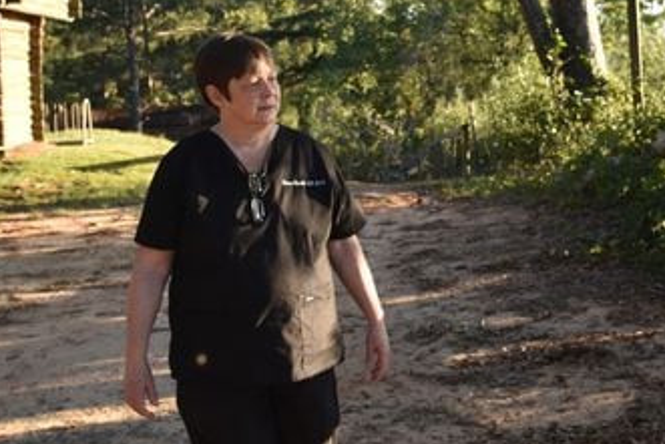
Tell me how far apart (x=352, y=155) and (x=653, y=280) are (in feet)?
44.0

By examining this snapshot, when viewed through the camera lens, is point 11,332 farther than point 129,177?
No

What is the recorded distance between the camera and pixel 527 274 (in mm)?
8004

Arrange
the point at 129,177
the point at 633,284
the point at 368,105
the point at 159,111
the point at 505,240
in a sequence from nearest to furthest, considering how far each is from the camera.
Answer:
the point at 633,284
the point at 505,240
the point at 129,177
the point at 368,105
the point at 159,111

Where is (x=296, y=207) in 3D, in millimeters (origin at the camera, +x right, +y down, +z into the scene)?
(-107, -48, 3211)

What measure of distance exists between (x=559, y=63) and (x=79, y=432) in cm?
1015

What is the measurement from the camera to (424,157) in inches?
710

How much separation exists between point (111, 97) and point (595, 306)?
44.5 metres

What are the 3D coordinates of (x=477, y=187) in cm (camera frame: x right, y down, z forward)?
(204, -48, 1345)

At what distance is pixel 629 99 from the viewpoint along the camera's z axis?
12.2m

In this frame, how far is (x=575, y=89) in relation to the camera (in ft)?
44.7

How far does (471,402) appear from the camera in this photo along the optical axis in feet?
17.7

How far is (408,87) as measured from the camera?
28.8 metres

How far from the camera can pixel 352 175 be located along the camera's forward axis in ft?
62.2

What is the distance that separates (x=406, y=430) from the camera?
5.09 metres

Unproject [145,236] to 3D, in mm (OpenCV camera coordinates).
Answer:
(-557, 39, 3121)

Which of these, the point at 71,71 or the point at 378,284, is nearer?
the point at 378,284

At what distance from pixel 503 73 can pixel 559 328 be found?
63.2ft

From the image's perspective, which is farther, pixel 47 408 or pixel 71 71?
pixel 71 71

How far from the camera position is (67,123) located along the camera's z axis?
3131 centimetres

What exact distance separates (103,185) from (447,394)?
37.0ft

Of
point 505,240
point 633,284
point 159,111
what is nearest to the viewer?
point 633,284

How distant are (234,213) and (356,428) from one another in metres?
2.37
